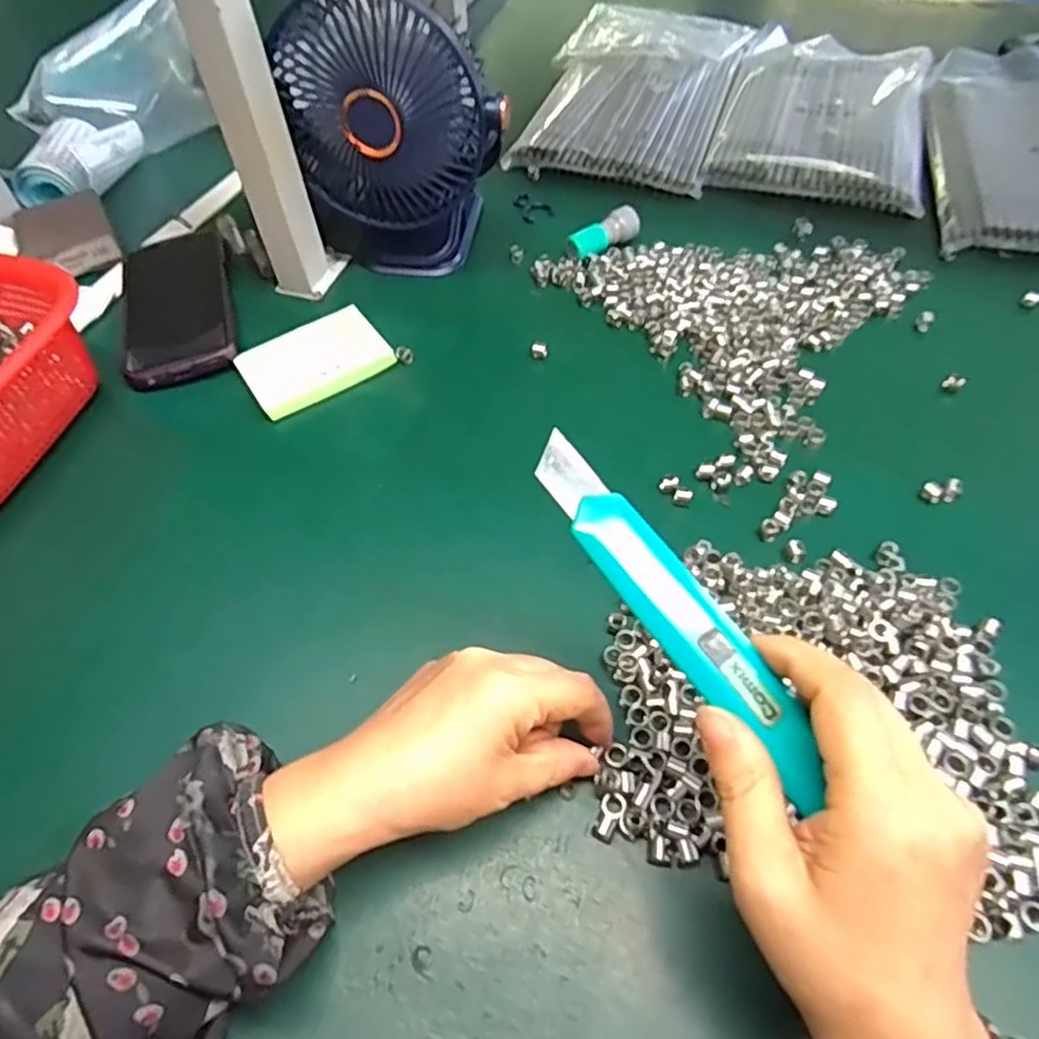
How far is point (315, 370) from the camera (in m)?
0.472
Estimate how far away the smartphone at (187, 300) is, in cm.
52.5
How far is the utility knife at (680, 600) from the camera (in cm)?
23.7
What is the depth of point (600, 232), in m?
0.543
